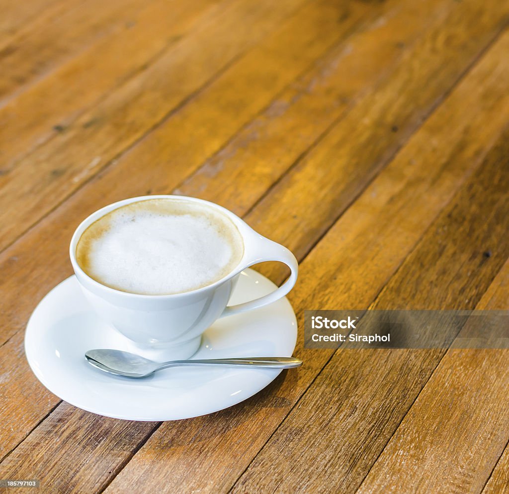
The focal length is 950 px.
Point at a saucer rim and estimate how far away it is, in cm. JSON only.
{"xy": [153, 416], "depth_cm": 50.3}
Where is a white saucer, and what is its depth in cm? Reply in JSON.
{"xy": [167, 385], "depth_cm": 52.2}
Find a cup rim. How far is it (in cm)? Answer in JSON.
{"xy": [141, 198], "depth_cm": 55.8}
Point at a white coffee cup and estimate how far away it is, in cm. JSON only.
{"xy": [184, 308], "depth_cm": 50.4}
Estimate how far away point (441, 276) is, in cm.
63.5
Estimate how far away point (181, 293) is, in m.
0.500
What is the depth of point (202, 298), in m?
0.505
